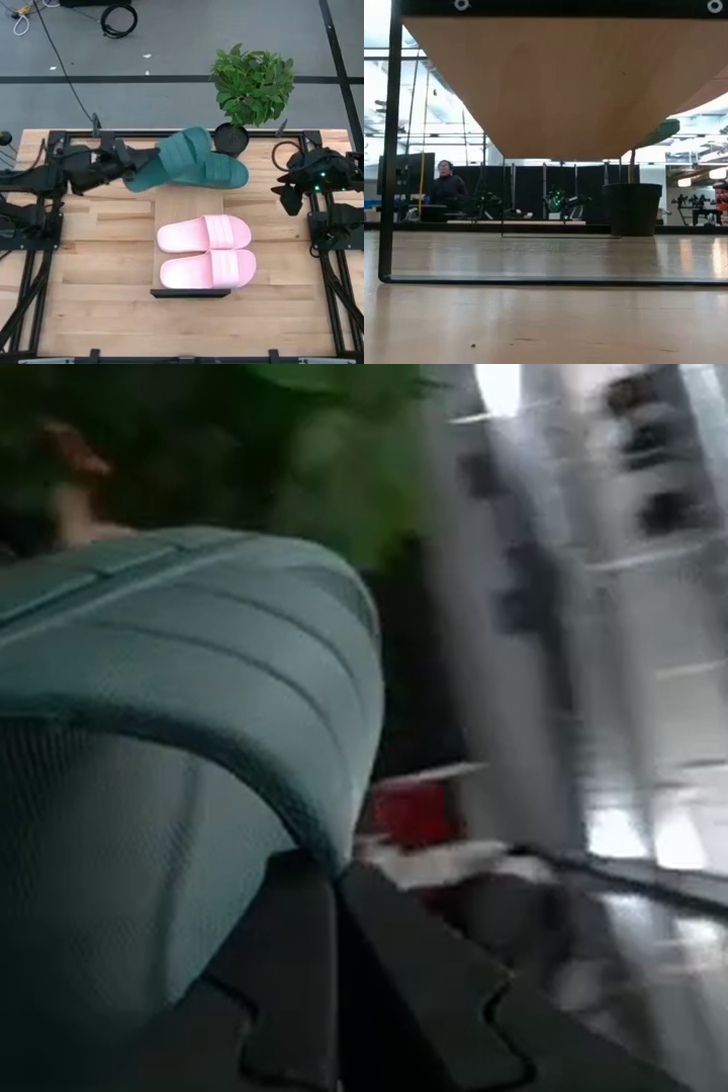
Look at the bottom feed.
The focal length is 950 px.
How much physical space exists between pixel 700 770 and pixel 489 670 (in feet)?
3.463

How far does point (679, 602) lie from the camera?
435.2 centimetres

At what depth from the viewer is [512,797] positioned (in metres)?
4.591

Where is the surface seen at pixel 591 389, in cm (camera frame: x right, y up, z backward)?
(97.5, 148.1, -433.9)

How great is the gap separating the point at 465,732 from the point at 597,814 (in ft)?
2.318

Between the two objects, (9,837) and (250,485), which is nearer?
(9,837)

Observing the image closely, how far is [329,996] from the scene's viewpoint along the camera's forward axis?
0.241ft

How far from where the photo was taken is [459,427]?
16.230 feet

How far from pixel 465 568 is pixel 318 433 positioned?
464.8 centimetres

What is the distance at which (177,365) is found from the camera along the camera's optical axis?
289 millimetres

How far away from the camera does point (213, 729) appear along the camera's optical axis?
3.82 inches

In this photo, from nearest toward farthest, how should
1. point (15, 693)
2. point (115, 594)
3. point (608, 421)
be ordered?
point (15, 693) → point (115, 594) → point (608, 421)

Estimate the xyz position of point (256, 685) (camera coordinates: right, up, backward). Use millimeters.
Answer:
(-13, 5, -110)

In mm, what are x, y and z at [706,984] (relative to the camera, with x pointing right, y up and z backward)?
(1443, -1102, -4252)

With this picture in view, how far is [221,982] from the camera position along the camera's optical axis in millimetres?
73

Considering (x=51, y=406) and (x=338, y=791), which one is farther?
(x=51, y=406)

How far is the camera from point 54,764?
12.7 cm

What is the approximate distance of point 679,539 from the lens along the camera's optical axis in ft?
14.348

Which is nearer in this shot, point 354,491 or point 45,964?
point 45,964

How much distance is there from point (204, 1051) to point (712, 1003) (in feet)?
14.976

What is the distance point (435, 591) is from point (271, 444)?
4588 mm

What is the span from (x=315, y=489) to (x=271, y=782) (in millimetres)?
234

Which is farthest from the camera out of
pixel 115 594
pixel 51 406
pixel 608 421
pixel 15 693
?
pixel 608 421
